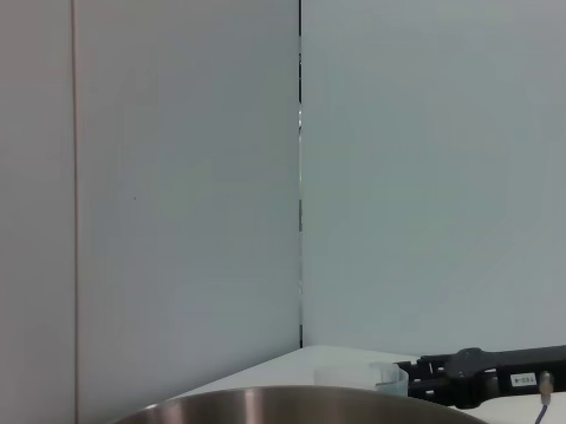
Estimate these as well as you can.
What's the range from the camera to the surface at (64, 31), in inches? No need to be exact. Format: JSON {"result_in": 25}
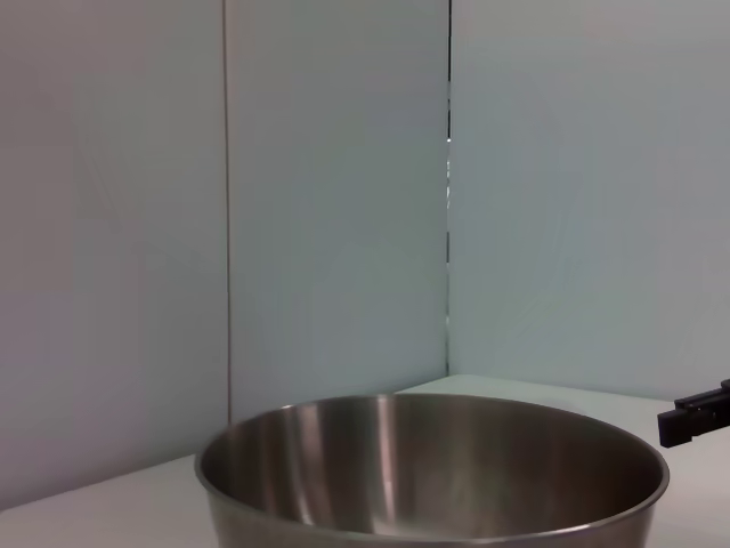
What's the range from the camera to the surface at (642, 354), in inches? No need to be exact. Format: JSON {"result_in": 32}
